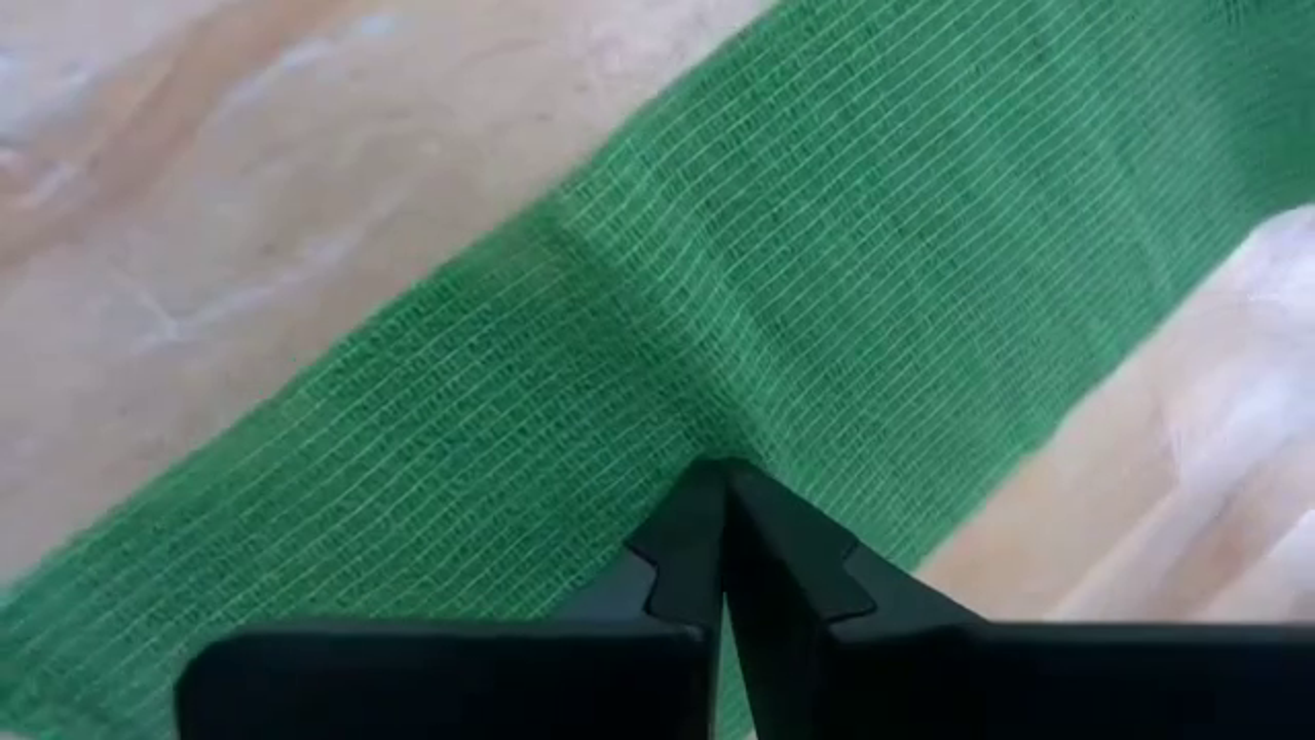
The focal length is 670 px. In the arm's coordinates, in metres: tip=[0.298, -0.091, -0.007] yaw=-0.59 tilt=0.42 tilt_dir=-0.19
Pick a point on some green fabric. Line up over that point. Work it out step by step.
Green fabric: at (822, 290)
Spot straight below the gripper: (721, 490)
Offset right in the image ≈ 0.018 m
Offset up in the image ≈ 0.032 m
Image right, in the arm's axes = (cos(yaw), sin(yaw)) = (cos(-0.59), sin(-0.59)) = (0.831, -0.556)
Image up, in the arm's axes = (-sin(yaw), cos(yaw)) = (0.556, 0.831)
Move = offset right · image right + offset up · image up = 0.018 · (0.831, -0.556) + 0.032 · (0.556, 0.831) = (0.033, 0.017) m
New position = tip + move = (0.298, -0.091) + (0.033, 0.017) = (0.331, -0.074) m
Length of the move = √(0.033² + 0.017²) = 0.037 m
Lined up before moving (within 0.02 m)? 0.037 ≥ 0.02, so no
